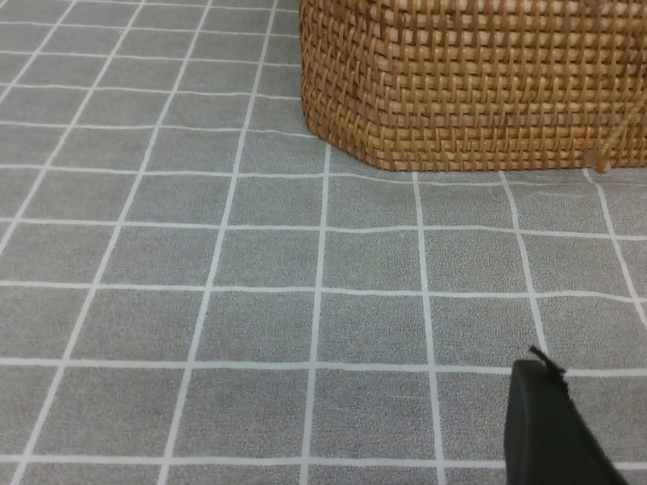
lens-to-spot at pixel (176,424) distance (cm)	21.2
farthest of the spot at pixel (283,362) and the spot at pixel (13,124)	spot at pixel (13,124)
sensor-to-spot at pixel (363,360) distance (cm)	23.1
the spot at pixel (300,345) camera range (cm)	23.5
the spot at pixel (34,108) depth (cm)	35.0
the spot at pixel (115,316) distance from lens (cm)	24.5
